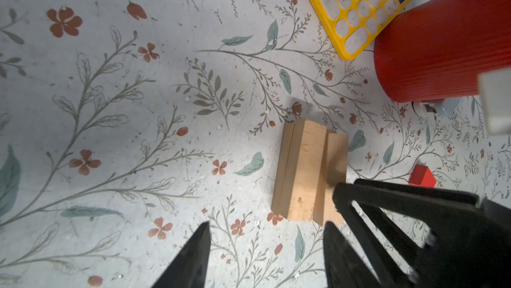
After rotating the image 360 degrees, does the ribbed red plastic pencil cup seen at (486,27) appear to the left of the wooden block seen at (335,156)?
No

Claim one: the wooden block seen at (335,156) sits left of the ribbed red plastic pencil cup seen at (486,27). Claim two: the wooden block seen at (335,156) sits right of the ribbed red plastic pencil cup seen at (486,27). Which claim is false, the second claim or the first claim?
The second claim

